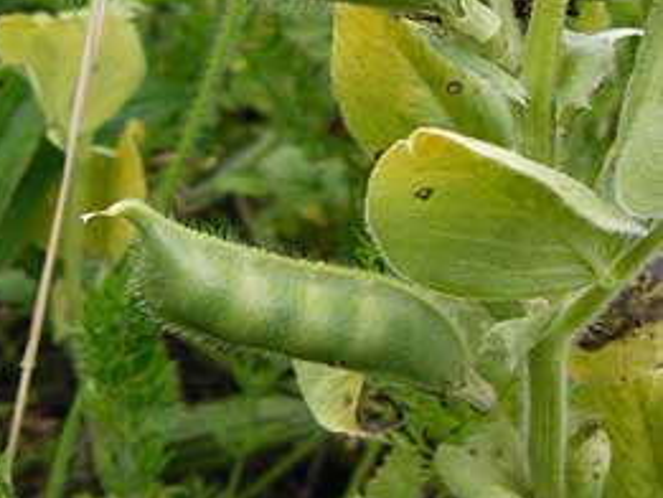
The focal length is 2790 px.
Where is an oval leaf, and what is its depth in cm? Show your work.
Pixel: (488, 219)
Endpoints: (369, 191), (618, 252)
Size in the image = √((618 - 369)² + (252 - 191)²) = 256 px
Actual size ≈ 2.0 cm
Depth = focal length · actual size / size in the image = 2790 · 2.0 / 256 = 21.8 cm
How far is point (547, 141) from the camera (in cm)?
23.2
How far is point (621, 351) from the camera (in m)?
0.258
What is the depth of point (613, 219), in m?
0.217
